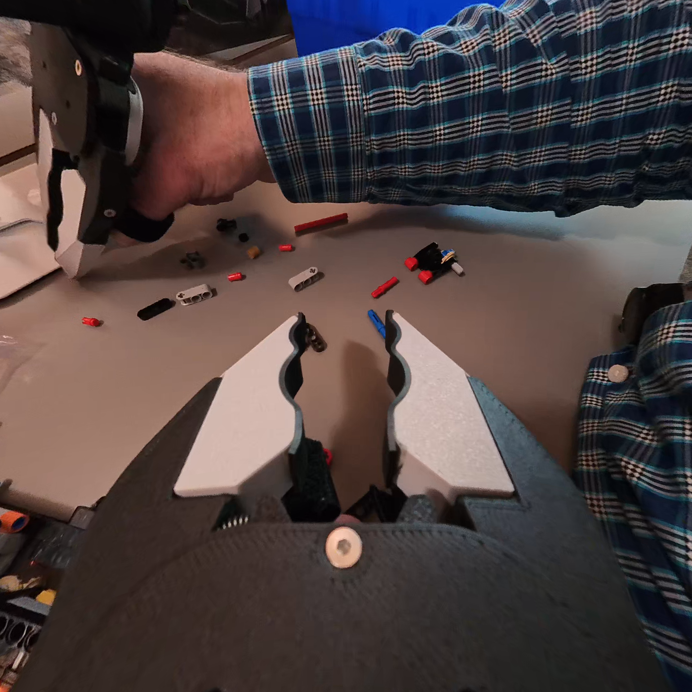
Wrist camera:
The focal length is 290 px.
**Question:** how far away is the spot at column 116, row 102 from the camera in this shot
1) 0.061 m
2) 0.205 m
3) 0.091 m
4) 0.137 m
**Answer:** 4)

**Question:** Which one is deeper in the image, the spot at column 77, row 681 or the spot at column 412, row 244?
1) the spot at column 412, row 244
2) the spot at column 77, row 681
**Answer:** 1)

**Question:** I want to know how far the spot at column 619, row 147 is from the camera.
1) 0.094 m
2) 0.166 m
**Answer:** 2)

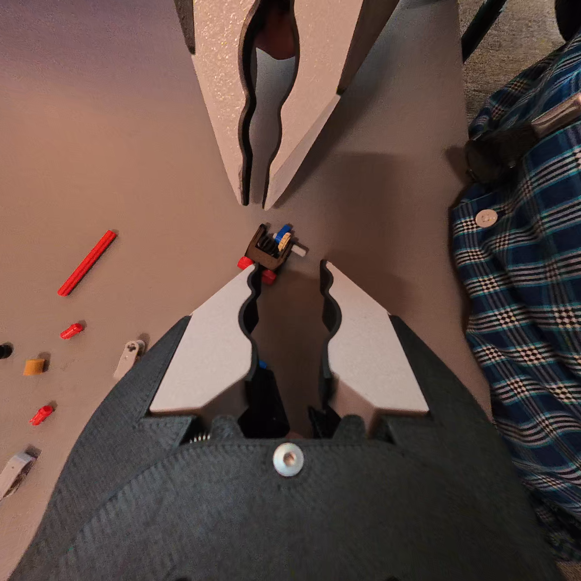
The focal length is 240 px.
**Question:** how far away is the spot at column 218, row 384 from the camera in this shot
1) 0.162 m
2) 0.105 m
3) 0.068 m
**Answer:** 3)

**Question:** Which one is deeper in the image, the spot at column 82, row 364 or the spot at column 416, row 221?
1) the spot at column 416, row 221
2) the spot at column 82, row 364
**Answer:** 1)

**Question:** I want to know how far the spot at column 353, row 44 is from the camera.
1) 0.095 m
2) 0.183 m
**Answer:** 1)

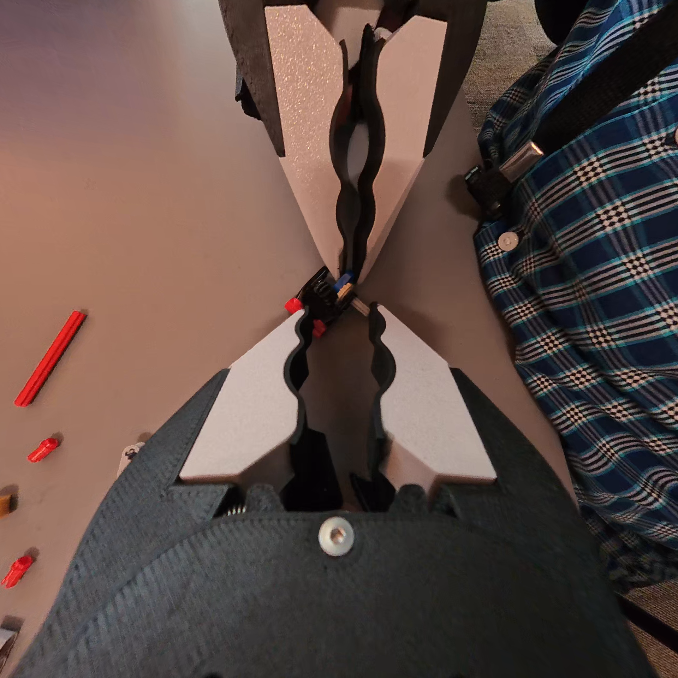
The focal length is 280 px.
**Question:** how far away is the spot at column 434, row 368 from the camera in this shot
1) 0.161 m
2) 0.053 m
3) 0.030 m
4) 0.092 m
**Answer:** 4)

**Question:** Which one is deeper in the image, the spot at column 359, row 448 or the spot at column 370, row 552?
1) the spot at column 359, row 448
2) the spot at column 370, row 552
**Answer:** 1)

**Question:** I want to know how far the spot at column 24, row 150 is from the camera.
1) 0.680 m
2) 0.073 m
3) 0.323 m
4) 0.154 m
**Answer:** 4)

